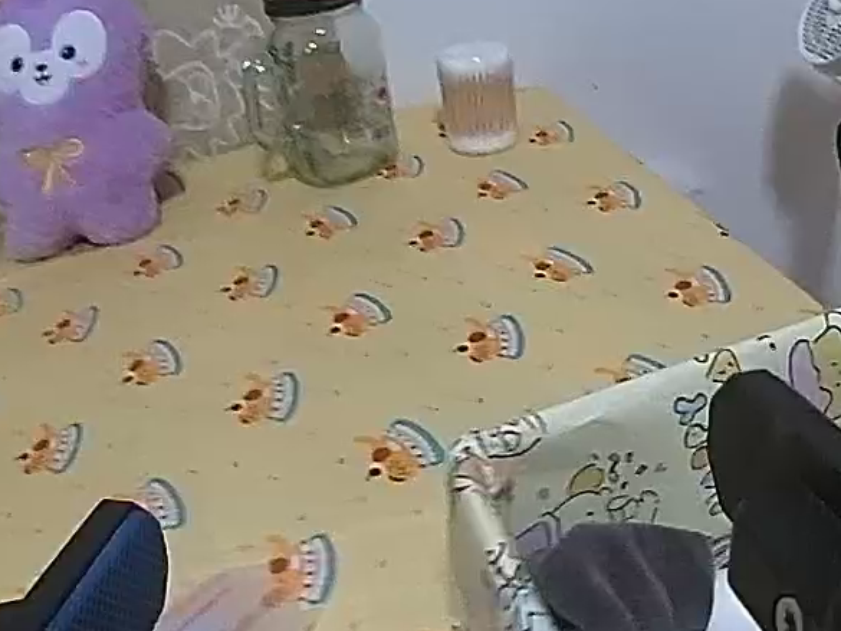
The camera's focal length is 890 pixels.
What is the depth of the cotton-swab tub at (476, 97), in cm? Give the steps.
Physical span ≈ 8.3 cm
Edge pixels: (472, 43), (483, 154)
Span in pixels = sqrt((483 - 472)^2 + (154 - 43)^2) = 112 px
Distance = focal length * physical span / span in pixels = 890 * 8.3 / 112 = 66.0 cm
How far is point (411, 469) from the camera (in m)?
0.38
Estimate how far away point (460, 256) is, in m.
0.52
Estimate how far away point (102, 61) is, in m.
0.55
